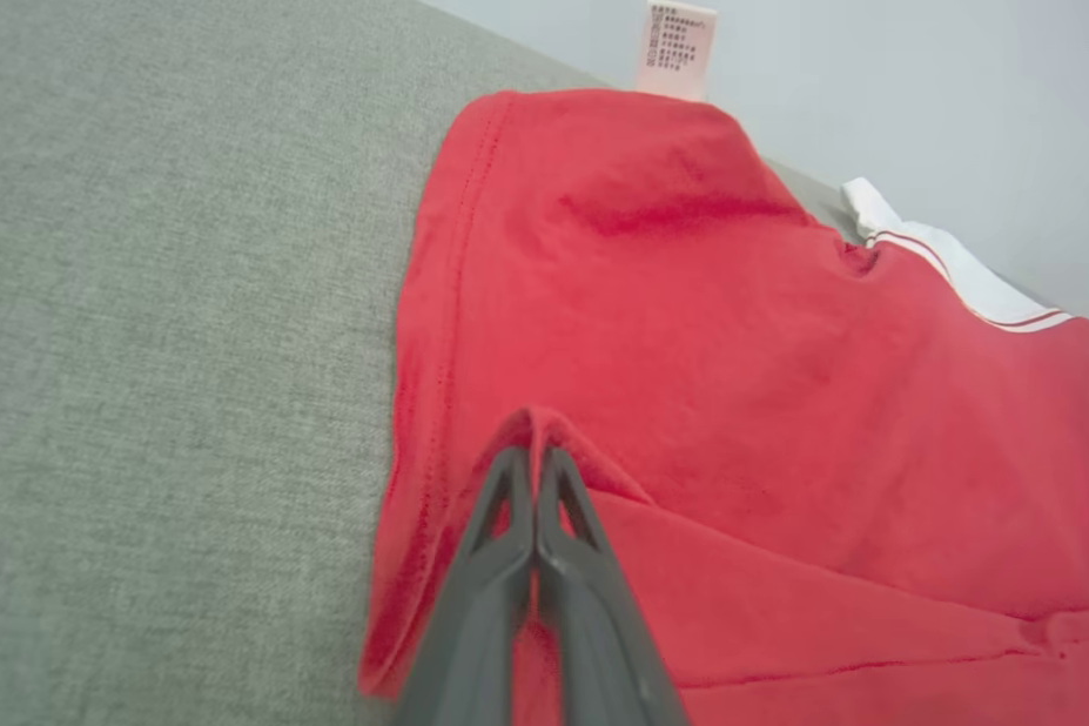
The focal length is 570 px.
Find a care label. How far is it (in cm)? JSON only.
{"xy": [674, 48], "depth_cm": 20.4}
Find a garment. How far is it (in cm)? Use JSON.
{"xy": [757, 412], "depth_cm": 19.0}
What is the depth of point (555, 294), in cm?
18.3
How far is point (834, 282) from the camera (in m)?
0.235
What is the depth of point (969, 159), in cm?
55.6
